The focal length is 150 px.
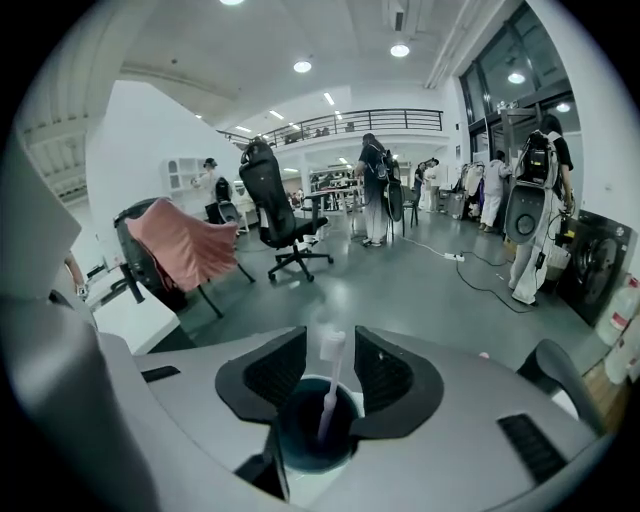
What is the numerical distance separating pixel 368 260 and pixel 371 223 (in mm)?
532

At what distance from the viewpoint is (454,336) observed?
641 mm

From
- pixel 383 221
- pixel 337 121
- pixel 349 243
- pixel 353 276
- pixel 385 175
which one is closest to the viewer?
pixel 353 276

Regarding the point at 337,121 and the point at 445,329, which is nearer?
the point at 445,329

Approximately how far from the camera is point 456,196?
309.4 centimetres

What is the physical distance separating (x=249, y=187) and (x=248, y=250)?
1.454 meters

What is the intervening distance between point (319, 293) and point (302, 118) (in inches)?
261.19

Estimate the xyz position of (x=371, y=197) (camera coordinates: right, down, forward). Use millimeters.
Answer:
(526, -681, 1691)

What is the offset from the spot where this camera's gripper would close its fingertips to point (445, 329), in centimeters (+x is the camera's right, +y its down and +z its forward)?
(70.4, 38.9, 59.5)

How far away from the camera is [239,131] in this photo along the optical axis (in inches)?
198.23

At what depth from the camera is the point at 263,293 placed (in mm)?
1205

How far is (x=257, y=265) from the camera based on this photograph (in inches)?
67.78

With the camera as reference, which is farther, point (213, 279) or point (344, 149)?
point (344, 149)

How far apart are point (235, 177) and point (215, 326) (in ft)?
12.692

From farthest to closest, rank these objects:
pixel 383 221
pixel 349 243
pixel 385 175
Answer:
pixel 349 243
pixel 383 221
pixel 385 175

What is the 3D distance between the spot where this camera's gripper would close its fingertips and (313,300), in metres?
1.024

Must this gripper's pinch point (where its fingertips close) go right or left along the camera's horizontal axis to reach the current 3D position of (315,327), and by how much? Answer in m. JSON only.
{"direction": "left", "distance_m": 0.064}

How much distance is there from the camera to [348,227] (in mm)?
2013

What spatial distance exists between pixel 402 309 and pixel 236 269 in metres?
1.778

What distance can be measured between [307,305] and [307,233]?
23.34 inches

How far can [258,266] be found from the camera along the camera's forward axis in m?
1.688

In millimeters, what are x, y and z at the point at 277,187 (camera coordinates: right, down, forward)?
(-342, -463, 960)

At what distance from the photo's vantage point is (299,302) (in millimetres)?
1075

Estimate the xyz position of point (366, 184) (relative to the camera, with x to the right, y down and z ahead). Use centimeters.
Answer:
(46.7, -83.6, 166.9)

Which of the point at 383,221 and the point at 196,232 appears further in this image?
the point at 383,221

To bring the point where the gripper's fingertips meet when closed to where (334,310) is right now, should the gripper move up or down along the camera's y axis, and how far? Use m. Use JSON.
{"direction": "down", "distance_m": 0.321}

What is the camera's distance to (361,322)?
863mm
